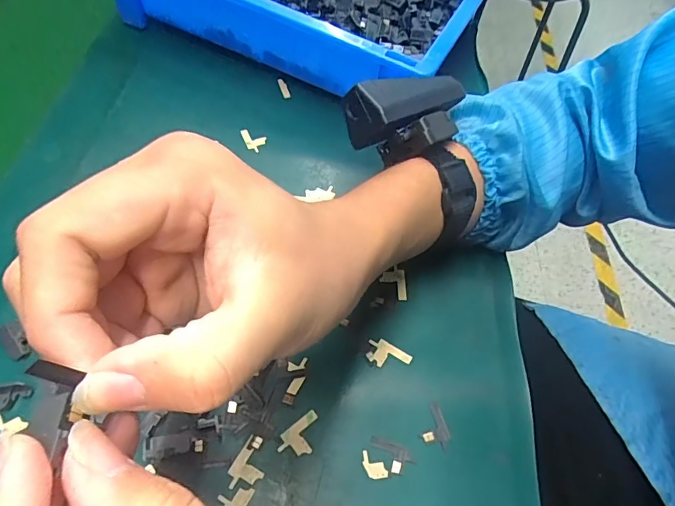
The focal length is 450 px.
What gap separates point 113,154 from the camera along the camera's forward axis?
1.135ft

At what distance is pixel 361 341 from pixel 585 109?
21.4 cm

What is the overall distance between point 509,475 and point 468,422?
3.3 cm

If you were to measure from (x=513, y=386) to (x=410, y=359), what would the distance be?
63mm

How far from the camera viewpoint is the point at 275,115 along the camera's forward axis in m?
0.381

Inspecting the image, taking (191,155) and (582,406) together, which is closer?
(191,155)

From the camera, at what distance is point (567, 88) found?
0.301 meters

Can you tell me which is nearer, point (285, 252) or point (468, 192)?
point (285, 252)

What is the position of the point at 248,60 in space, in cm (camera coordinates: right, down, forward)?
(-7.7, -16.8, 39.4)

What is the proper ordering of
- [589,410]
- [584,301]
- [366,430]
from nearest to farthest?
1. [366,430]
2. [589,410]
3. [584,301]

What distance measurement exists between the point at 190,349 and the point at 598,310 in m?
1.209

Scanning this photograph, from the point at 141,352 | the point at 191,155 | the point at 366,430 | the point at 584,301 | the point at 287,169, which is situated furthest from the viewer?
the point at 584,301

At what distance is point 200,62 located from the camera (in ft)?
1.310

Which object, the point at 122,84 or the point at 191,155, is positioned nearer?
the point at 191,155

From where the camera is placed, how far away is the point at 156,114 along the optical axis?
36.9 cm

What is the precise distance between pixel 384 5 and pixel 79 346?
0.402 metres

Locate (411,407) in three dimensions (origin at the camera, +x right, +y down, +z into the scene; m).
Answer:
(0.042, 0.089, 0.259)

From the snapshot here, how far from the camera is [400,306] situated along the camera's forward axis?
293 mm

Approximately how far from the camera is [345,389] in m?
0.261

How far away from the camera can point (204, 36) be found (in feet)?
1.310

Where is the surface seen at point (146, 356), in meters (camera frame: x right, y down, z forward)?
(-0.051, 0.028, 0.120)

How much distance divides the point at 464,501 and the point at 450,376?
0.066 m

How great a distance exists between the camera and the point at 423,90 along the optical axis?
25.0 cm
